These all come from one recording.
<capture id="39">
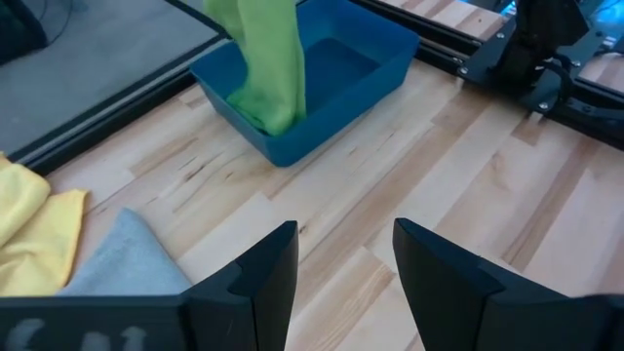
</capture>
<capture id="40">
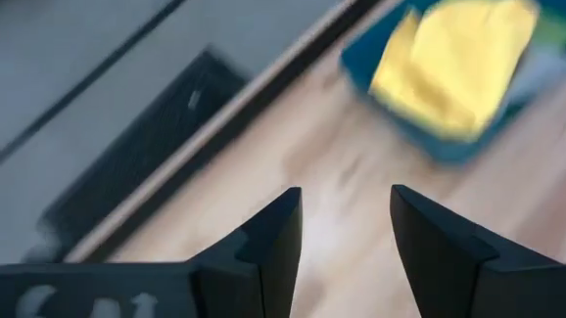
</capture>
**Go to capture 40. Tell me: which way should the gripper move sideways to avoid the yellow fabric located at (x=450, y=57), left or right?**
left

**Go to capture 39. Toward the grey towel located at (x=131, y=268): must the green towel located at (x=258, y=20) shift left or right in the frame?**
left

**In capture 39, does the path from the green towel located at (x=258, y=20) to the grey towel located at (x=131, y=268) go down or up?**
down

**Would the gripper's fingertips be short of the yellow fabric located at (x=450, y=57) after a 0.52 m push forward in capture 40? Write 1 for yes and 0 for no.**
0

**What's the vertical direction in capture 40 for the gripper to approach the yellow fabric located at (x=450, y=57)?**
up

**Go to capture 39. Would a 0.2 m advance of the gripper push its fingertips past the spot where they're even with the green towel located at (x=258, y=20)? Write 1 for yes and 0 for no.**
0

